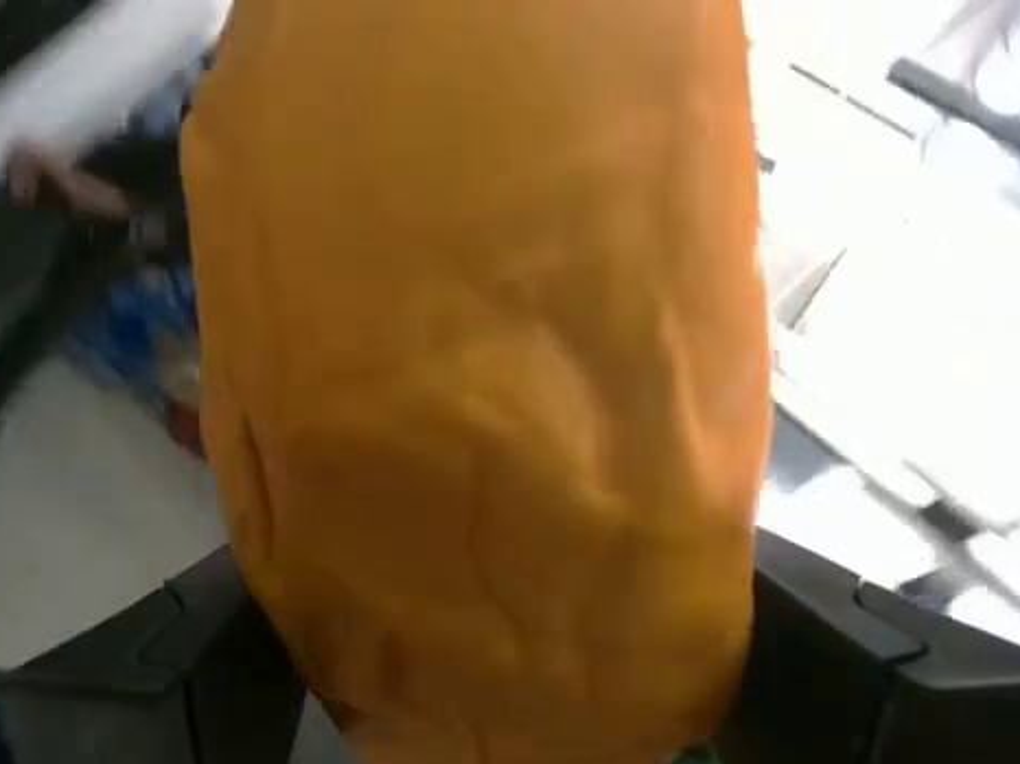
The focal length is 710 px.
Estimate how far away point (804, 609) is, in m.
0.070
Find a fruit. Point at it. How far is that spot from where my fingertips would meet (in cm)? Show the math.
Where the fingertips would meet: at (496, 524), depth: about 11.0 cm
Fruit: at (480, 375), depth: about 6.1 cm
Forward = object depth - fingertip depth = 6.1 - 11.0 = -4.9 cm
Right of the fingertips: about -0.6 cm
Down from the fingertips: about -2.1 cm
Straight-line distance = sqrt(forward^2 + right^2 + down^2) = sqrt((-4.9)^2 + (-0.6)^2 + (-2.1)^2) = 5.4 cm
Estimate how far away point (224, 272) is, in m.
0.066
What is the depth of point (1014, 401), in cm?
221.7
